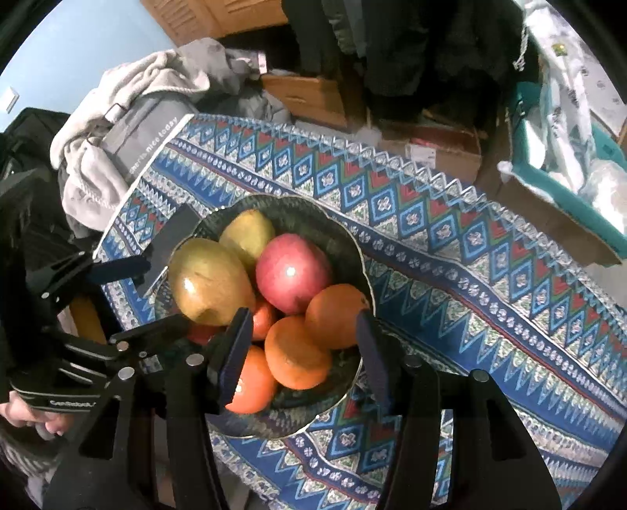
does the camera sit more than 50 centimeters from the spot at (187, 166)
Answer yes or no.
no

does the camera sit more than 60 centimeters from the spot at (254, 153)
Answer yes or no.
no

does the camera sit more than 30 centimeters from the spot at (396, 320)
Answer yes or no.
no

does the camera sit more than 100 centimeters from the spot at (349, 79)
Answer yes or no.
no

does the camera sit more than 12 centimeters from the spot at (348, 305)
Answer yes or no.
yes

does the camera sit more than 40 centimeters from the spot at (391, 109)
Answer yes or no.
yes

